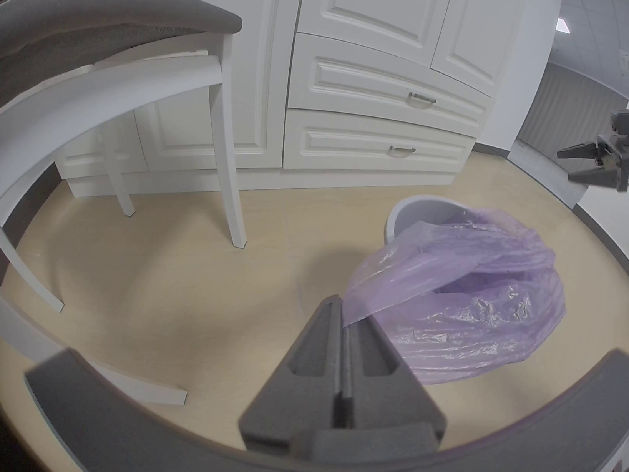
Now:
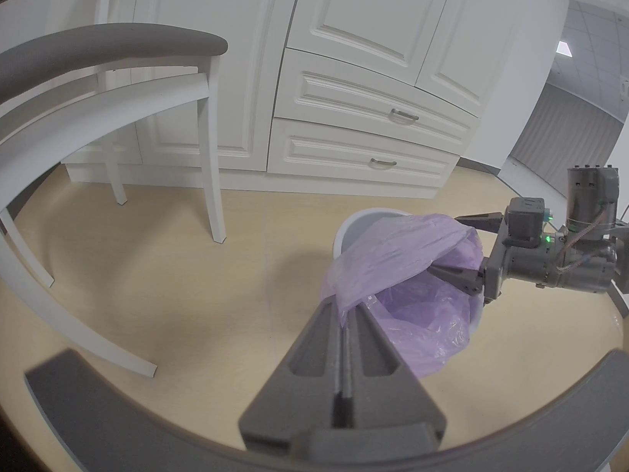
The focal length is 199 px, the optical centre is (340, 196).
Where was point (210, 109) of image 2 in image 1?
[224, 97]
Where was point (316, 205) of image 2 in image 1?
[337, 199]
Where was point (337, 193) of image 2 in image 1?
[356, 185]
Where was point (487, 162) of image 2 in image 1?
[497, 145]
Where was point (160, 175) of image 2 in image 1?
[168, 181]
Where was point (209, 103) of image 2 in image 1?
[223, 90]
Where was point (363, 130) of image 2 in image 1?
[381, 116]
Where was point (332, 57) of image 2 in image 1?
[345, 40]
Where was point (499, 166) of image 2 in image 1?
[508, 148]
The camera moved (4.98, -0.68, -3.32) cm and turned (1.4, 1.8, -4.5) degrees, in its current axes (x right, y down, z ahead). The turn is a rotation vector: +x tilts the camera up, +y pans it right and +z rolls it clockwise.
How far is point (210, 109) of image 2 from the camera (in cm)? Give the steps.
Same point in image 1: (224, 97)
Lens distortion: too large to triangulate
Estimated depth ≈ 27.4 cm
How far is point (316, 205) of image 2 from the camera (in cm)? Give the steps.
Same point in image 1: (337, 199)
Lens distortion: small
Without the rotation = (337, 199) rotated by (-1.4, -1.8, 4.5) degrees = (330, 203)
Shift in x = 330 - 316 = 14 px
Pixels from centre = 330 - 340 = -10 px
Depth = (focal length · move right - pixels from centre · move ahead) / shift = (199 · 4.98 - (-10) · (-3.32)) / 14 = (991.02 - 33.2) / 14 = 957.82 / 14 = 68.4 cm
